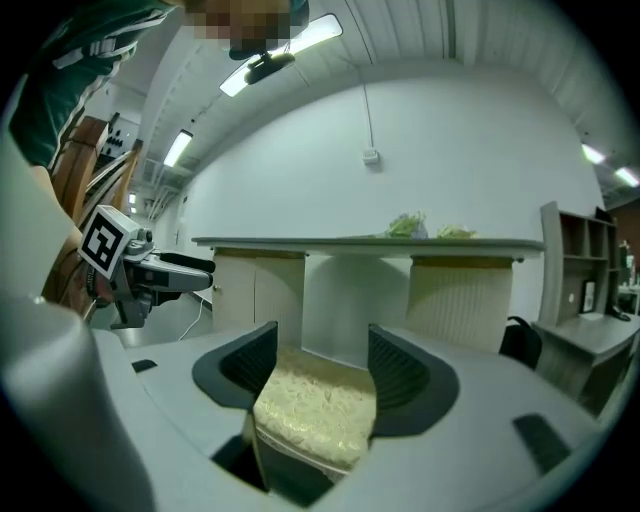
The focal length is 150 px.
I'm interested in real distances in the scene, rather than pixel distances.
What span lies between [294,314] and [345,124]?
121.1 centimetres

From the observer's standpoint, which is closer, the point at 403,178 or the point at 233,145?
the point at 403,178

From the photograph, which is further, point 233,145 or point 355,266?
point 233,145

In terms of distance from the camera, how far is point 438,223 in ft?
2.00

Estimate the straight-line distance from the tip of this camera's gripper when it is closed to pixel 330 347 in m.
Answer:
0.86

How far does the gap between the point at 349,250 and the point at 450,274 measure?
0.21 m

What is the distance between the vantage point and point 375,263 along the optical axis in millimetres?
733

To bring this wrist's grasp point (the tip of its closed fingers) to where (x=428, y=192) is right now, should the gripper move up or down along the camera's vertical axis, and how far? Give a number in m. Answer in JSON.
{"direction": "up", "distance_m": 0.361}

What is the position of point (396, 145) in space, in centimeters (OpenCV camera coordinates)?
(42.9, -62.5, 70.8)

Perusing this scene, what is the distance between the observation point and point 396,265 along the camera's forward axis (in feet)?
2.26

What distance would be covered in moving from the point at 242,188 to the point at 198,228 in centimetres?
112.3

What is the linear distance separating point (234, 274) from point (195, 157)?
11.005 feet

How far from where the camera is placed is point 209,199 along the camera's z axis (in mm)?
1693

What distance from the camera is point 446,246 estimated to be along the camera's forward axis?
0.643 feet

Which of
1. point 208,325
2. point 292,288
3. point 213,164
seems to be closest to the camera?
point 292,288

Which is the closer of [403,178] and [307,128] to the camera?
[403,178]

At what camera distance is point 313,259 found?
88.7cm

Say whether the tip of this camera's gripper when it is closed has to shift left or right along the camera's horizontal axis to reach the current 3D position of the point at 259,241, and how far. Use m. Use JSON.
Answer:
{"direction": "left", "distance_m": 0.144}

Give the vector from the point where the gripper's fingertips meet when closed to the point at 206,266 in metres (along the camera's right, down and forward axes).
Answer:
(-0.186, -0.032, 0.111)

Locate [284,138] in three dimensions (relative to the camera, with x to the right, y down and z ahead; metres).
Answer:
(-0.326, -1.012, 1.115)

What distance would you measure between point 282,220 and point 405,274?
0.84m

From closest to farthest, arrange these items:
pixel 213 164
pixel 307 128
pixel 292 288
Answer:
1. pixel 292 288
2. pixel 307 128
3. pixel 213 164

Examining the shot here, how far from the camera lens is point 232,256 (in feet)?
1.42

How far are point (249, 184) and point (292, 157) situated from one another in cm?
51.0

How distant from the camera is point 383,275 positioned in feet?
2.34

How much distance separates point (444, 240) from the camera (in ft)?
0.64

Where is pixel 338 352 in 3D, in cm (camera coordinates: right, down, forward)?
(9.7, 57.3, 78.7)
